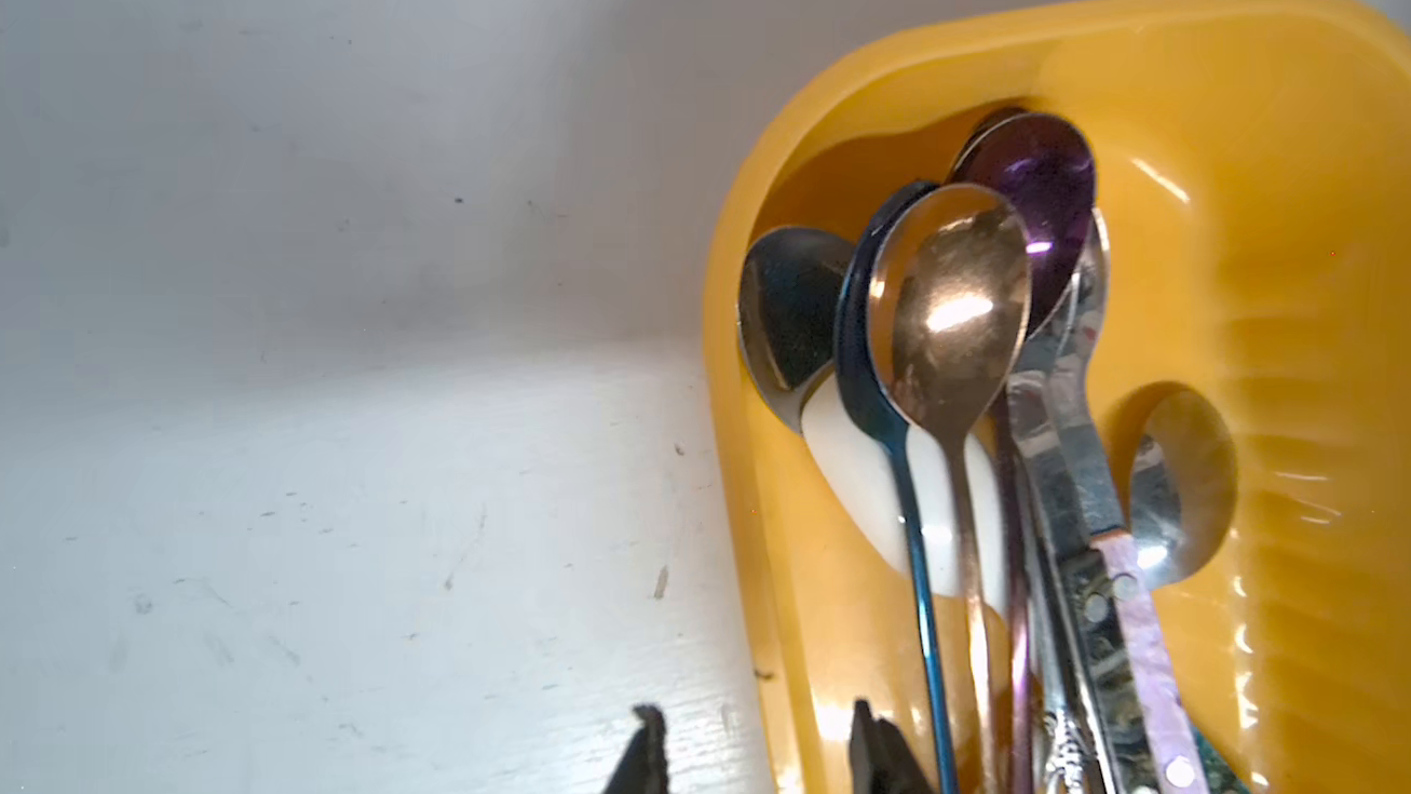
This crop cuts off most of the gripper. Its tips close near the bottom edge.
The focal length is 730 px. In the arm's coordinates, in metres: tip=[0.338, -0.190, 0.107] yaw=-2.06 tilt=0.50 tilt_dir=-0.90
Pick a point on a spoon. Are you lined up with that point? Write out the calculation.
Spoon: pixel (949, 304)
Going straight down, the gripper lands at: (684, 547)
Error right in the image: about 0.054 m
Error up in the image: about 0.057 m
Image right, in the arm's axes = (cos(yaw), sin(yaw)) = (cos(-2.06), sin(-2.06)) = (-0.470, -0.883)
Image up, in the arm's axes = (-sin(yaw), cos(yaw)) = (0.883, -0.470)
Move = error right * image right + error up * image up = 0.054 * (-0.470, -0.883) + 0.057 * (0.883, -0.470) = (0.025, -0.074) m
New position = tip + move = (0.338, -0.190) + (0.025, -0.074) = (0.363, -0.264) m
Distance to move = sqrt(0.025^2 + (-0.074)^2) = 0.078 m
Lined up (within 0.02 m)? 0.078 >= 0.02, so no
